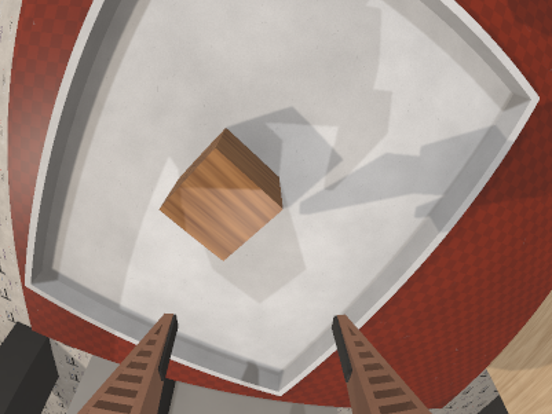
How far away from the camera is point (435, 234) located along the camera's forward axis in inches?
7.39

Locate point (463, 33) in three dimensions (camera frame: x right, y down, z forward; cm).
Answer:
(10.7, -9.7, 14.3)

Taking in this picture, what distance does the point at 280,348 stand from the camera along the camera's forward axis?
0.252 m

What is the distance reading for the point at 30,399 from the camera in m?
1.063

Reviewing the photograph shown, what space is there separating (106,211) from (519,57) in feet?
0.960

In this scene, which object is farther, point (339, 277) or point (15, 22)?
point (15, 22)

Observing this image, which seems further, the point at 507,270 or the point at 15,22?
the point at 15,22

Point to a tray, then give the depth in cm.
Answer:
(306, 98), 16.6 cm

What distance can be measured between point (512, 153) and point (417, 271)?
11.3 centimetres

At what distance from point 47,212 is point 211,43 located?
156 millimetres

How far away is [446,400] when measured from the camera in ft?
1.078

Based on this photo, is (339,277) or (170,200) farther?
(339,277)

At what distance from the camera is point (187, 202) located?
0.145m

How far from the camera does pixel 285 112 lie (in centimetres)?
16.9

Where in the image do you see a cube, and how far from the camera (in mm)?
[225, 195], 144 mm

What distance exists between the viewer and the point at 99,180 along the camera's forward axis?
0.595 feet

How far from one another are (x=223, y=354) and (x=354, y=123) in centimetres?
21.0

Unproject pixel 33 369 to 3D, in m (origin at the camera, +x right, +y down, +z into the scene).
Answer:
(-1.152, 0.784, 1.100)

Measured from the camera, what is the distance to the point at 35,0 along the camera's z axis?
0.422 feet
